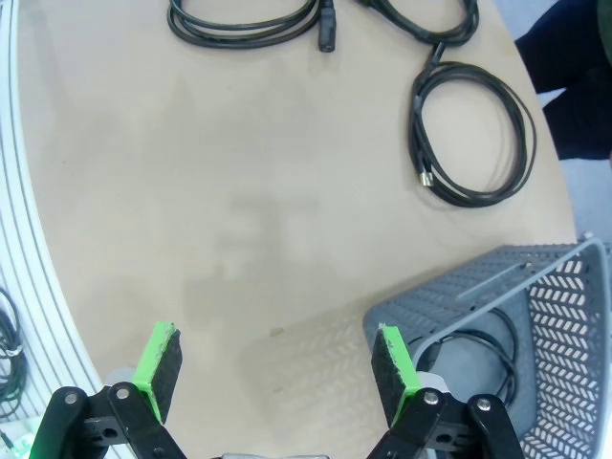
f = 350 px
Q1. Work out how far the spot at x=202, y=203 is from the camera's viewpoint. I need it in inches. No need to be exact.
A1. 12 inches

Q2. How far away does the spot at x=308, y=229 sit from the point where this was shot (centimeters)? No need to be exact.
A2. 31 centimeters

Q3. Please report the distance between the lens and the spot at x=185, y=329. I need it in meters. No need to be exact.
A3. 0.30 meters

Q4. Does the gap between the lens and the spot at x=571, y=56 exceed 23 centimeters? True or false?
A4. True

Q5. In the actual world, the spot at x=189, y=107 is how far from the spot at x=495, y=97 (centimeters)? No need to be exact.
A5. 34 centimeters

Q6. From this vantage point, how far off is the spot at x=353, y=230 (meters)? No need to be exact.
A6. 0.32 meters

